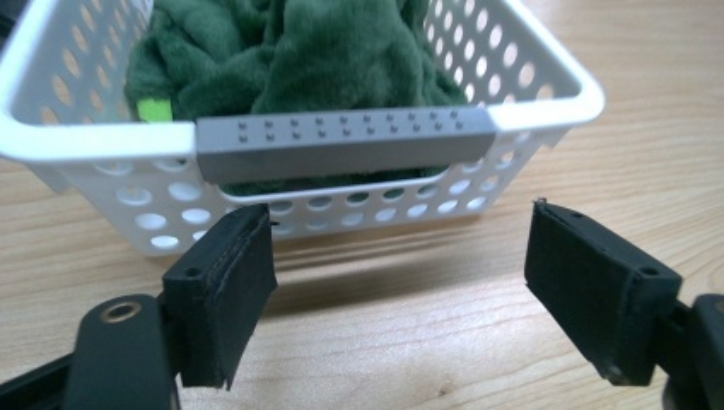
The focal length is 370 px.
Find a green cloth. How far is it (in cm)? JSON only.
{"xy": [366, 70], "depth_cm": 11.7}
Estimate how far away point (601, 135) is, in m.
0.24
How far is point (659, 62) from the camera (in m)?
0.31
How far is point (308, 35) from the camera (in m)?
0.11
